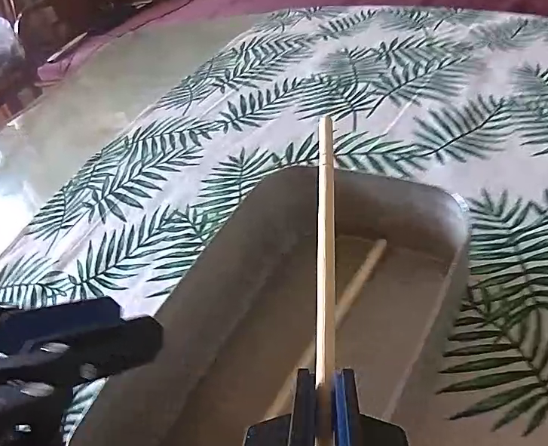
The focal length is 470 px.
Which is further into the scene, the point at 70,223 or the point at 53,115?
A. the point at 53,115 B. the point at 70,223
A.
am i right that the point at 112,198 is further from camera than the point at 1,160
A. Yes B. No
B.
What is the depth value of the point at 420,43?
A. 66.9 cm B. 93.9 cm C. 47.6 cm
C.
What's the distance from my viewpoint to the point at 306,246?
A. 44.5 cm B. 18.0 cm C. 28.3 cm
C.
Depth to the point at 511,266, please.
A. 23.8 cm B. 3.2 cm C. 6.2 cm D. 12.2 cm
A.
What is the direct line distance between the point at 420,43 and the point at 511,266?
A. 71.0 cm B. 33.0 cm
B.
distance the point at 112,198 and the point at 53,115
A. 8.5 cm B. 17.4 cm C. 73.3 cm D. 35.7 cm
D.
